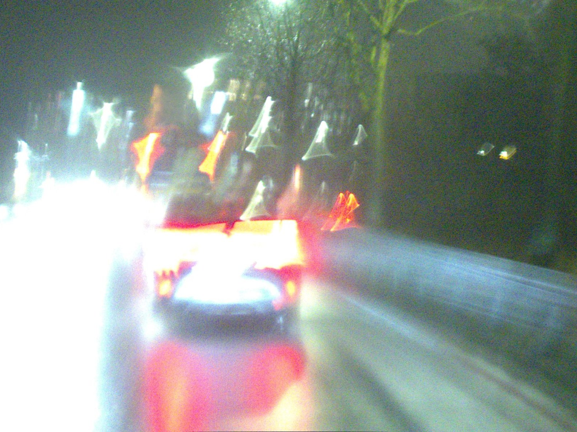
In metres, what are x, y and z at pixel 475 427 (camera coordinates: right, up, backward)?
(1.22, -1.38, -8.11)

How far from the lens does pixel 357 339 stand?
13.1 m

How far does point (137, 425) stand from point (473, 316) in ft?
24.0

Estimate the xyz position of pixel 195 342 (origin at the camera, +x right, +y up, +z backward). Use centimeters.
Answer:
(-96, -130, -1283)

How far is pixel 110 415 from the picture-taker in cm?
844

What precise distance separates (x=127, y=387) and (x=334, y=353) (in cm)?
251

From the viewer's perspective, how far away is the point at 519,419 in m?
8.32

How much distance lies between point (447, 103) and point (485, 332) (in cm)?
3020

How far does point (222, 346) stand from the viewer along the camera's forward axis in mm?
13108

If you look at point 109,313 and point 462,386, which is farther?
point 109,313

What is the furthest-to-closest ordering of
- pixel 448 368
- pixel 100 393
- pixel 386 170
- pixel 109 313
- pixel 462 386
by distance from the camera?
pixel 386 170 > pixel 109 313 > pixel 448 368 > pixel 462 386 > pixel 100 393

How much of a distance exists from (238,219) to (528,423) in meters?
5.62

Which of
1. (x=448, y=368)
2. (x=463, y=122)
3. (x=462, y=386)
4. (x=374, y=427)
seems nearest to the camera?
(x=374, y=427)

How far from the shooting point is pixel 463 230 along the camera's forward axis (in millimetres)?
43216

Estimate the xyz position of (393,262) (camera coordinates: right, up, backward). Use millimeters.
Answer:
(2195, -976, -25882)

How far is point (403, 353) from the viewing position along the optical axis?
461 inches

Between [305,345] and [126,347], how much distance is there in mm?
1914

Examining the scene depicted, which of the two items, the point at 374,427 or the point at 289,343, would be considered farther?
the point at 289,343

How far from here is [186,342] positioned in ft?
43.1

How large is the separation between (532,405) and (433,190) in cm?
3603

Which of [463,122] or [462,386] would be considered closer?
[462,386]

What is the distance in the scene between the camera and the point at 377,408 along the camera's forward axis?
884cm

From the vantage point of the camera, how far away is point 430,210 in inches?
1782
